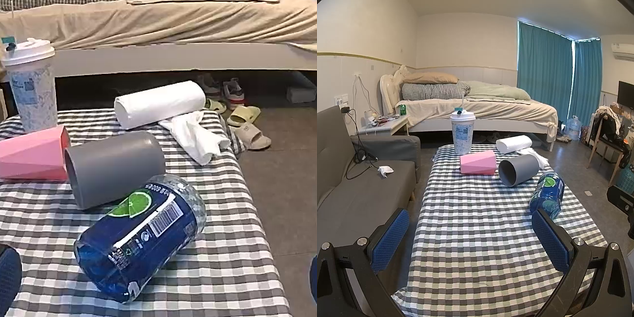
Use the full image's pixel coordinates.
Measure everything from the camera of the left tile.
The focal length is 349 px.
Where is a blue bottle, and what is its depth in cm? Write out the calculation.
Position in the image: (139, 235)
Edges: (114, 208), (167, 261)
Size in the image = sqrt((167 - 114)^2 + (261 - 208)^2) = 75 px
Real size: about 6.1 cm
Depth = focal length * real size / size in the image = 349 * 6.1 / 75 = 28.4 cm
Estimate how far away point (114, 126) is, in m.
0.568
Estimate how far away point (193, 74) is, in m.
1.936
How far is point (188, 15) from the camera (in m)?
1.562
